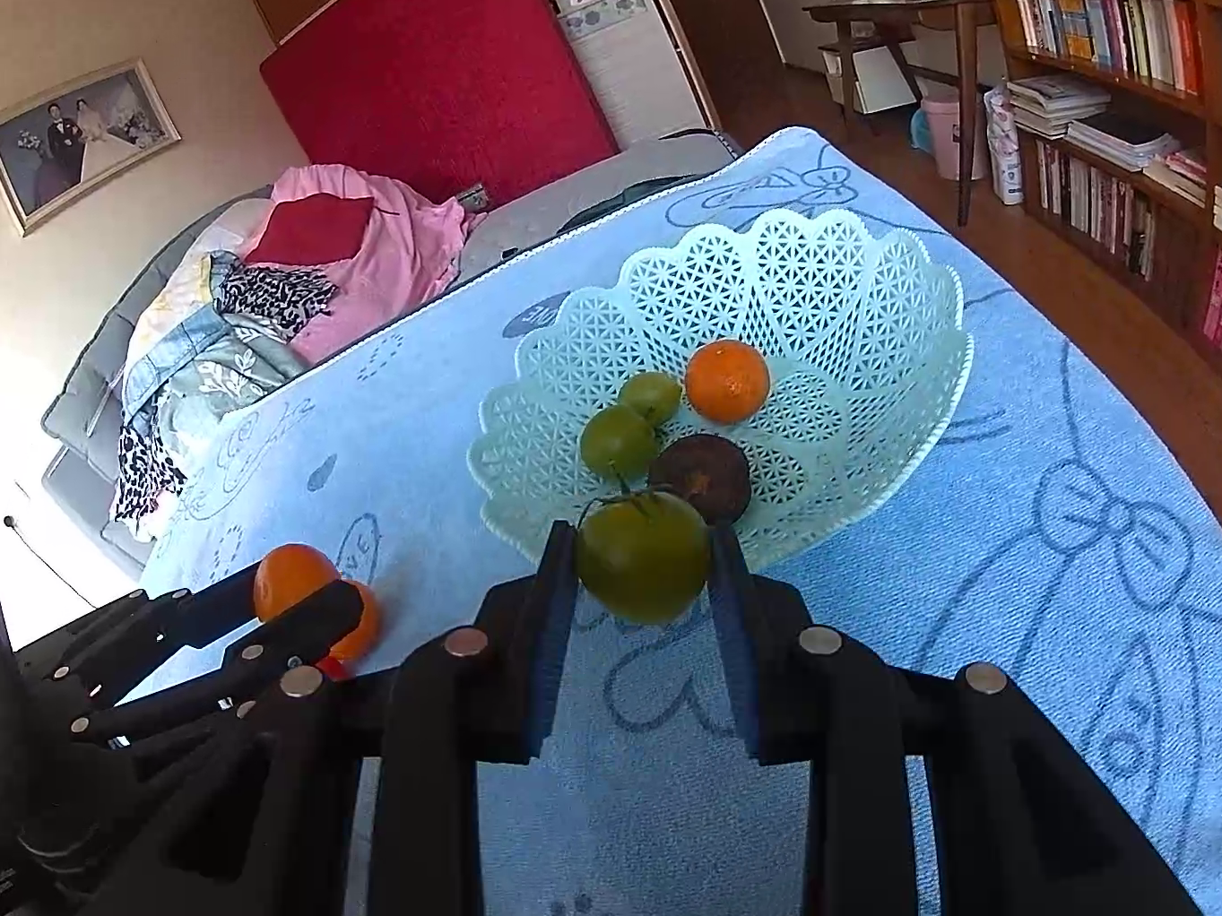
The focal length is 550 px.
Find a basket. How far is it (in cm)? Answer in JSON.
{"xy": [855, 321], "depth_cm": 24.9}
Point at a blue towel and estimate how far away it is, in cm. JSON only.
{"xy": [1054, 548], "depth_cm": 15.0}
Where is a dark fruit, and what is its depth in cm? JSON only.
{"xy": [700, 466], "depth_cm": 20.9}
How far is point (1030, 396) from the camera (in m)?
0.20
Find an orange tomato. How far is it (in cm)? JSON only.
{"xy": [725, 382], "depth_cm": 23.9}
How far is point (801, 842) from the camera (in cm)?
11.9
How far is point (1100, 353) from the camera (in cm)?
95.3
